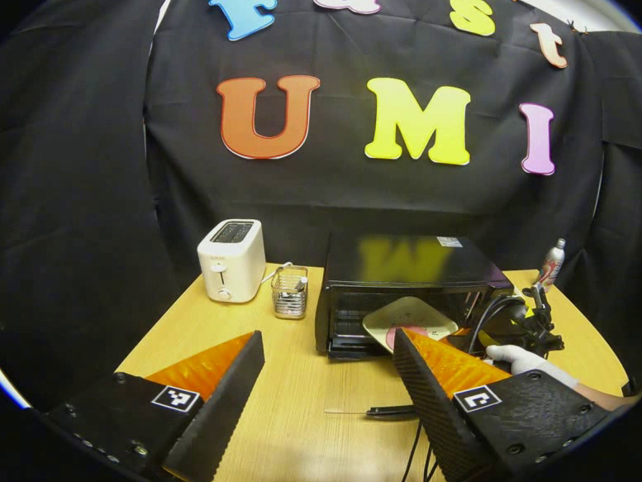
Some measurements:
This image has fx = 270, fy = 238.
Where along the depth axis is the handle at <392, 411>, counting from the camera, in centimetres? Answer in a sentence. It's 29.5 centimeters away.
Tell me the distance between the camera and the white toaster at <231, 259>. Measure in centimetres. Tell me briefly. Estimated at 49.5 centimeters.
From the camera, how far is the black electric oven at <411, 274>, in centimetres? Tell me briefly. Roughly 37.2 centimeters from the viewpoint.
Would you say the bottle at <552, 261> lies more than 35 centimeters from where the camera is? yes
